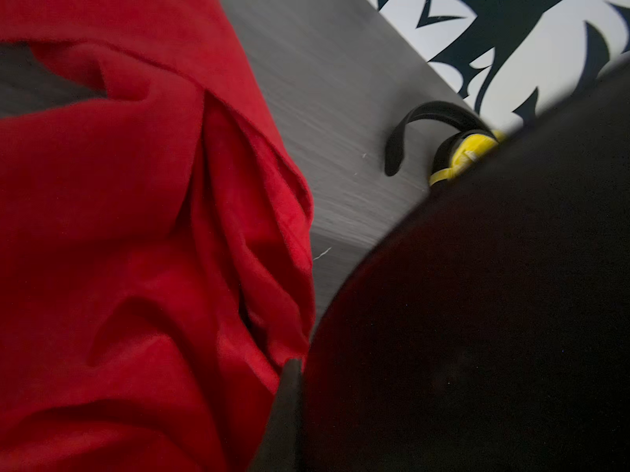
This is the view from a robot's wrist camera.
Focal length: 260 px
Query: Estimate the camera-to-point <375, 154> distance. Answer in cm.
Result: Roughly 31.2 centimetres.
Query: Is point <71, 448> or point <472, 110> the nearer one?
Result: Point <71, 448>.
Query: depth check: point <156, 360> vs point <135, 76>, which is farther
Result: Point <156, 360>.
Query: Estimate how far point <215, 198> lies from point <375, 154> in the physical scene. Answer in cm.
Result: Roughly 20.8 centimetres.
